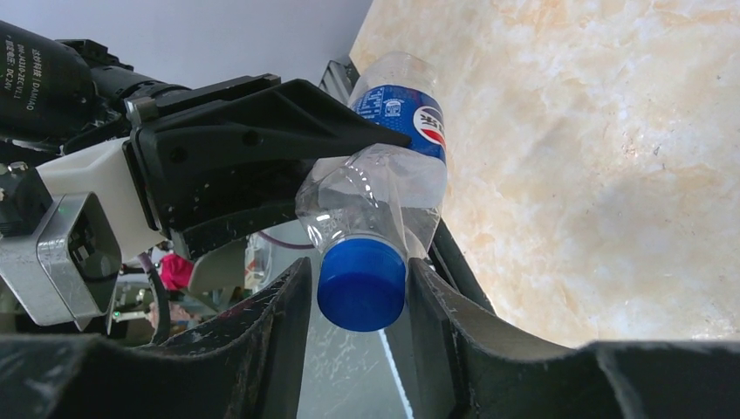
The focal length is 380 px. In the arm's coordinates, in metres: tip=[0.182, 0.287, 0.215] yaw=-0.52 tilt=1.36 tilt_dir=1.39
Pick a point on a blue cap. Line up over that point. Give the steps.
Blue cap: at (363, 266)
Spot straight below the gripper: (614, 292)
Error right in the picture ≈ 0.021 m (measured in the arm's xy plane; from this camera angle, the point appears left of the landing spot)
Error up in the picture ≈ -0.005 m (measured in the arm's xy plane; from this camera angle, the point appears above the landing spot)
Picture right, in the arm's axes = (cos(yaw), sin(yaw)) = (cos(-0.52), sin(-0.52)) = (0.868, -0.497)
Picture up, in the arm's axes = (-sin(yaw), cos(yaw)) = (0.497, 0.868)
Move = error right × picture right + error up × picture up = 0.021 × (0.868, -0.497) + (-0.005) × (0.497, 0.868) = (0.016, -0.015) m
Goal = tip + move = (0.182, 0.287) + (0.016, -0.015) = (0.198, 0.272) m
Distance to move = √(0.016² + (-0.015)²) = 0.022 m
Already lined up (within 0.02 m)? 0.022 ≥ 0.02, so no
